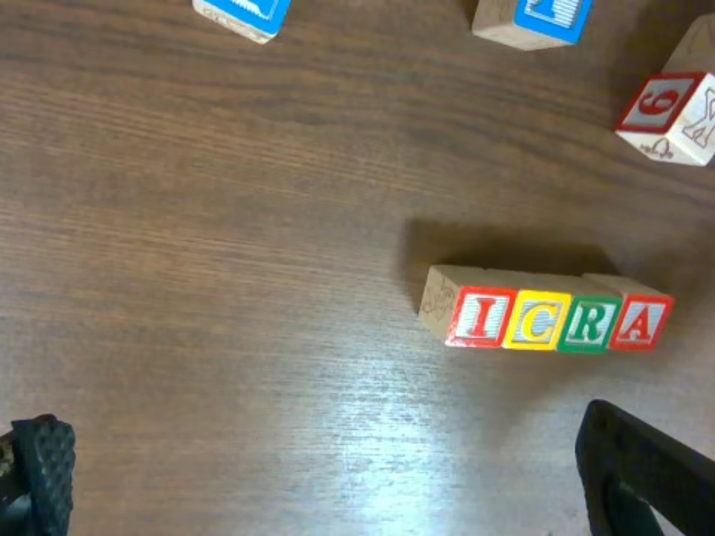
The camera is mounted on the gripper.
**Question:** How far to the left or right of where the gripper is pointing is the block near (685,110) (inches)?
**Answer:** 6 inches right, more or less.

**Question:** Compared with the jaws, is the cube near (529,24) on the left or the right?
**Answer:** Going by the photo, right.

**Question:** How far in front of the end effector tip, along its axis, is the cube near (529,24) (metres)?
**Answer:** It's 0.13 metres.

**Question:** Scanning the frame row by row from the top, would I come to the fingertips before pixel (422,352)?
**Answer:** No.

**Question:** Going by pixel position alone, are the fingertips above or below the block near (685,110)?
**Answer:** In the frame, the fingertips are below the block near (685,110).

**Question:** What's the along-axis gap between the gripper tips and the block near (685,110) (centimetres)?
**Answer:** 14 centimetres in the pointing direction.

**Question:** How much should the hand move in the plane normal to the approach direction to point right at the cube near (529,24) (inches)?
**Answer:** Move the gripper 3 inches right and 3 inches up.

